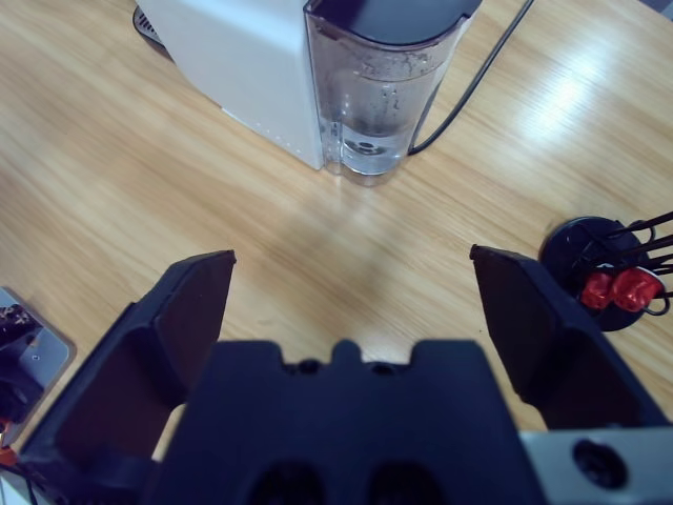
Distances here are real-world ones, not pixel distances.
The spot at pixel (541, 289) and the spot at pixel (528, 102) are 0.348 meters apart.
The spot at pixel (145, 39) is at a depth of 0.332 meters.
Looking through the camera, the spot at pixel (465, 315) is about 0.297 meters away.
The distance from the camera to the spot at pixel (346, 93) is 0.198 meters.
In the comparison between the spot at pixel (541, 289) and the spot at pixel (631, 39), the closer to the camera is the spot at pixel (541, 289).
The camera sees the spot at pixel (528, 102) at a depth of 0.336 meters.
